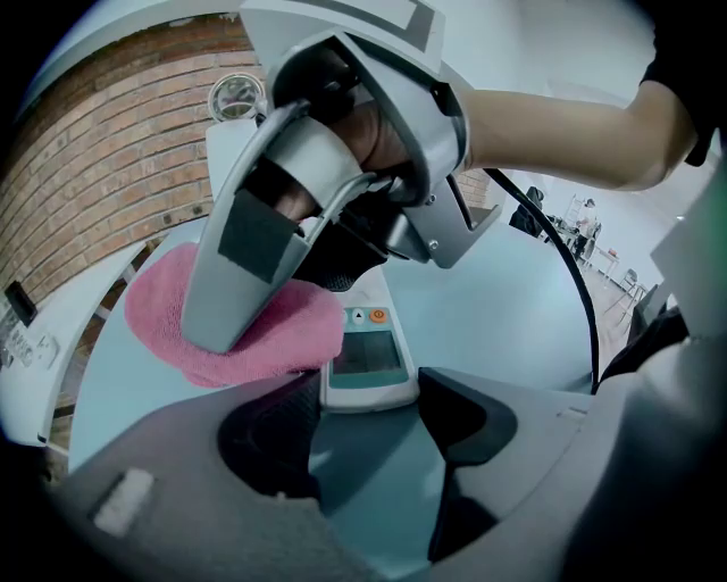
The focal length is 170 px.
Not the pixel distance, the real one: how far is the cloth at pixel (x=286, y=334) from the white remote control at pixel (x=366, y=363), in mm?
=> It comes to 52 mm.
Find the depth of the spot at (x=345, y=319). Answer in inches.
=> Around 4.6 in.
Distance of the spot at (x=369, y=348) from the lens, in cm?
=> I'd estimate 10.3 cm.
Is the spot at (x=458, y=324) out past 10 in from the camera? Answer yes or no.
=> no
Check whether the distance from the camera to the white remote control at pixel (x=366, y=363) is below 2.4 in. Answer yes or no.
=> no
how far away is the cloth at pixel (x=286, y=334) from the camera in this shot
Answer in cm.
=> Approximately 9.9 cm.
